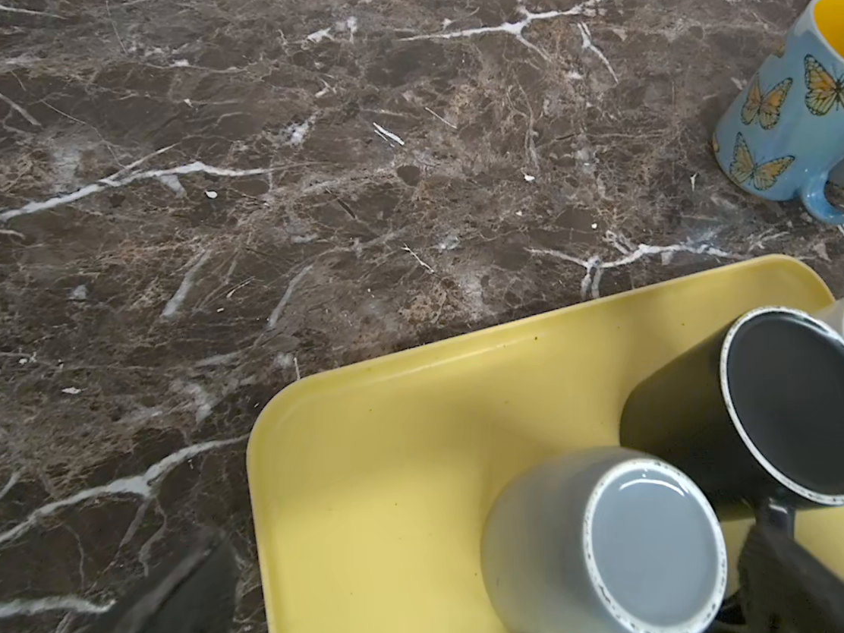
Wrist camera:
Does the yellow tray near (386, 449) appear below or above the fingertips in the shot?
In the shot, the yellow tray near (386, 449) is above the fingertips.
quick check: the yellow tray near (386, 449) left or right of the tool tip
Left.
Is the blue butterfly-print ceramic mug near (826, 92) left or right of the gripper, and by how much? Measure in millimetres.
Maybe 219 mm to the right.
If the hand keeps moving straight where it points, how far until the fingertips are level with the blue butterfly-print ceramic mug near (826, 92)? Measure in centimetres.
Roughly 27.4 cm.
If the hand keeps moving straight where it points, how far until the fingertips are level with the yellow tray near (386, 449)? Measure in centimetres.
Estimated 13.6 cm.
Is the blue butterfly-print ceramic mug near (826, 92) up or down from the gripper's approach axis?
Go up.
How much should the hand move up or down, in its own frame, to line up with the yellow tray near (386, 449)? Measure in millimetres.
The gripper should go 107 mm down.
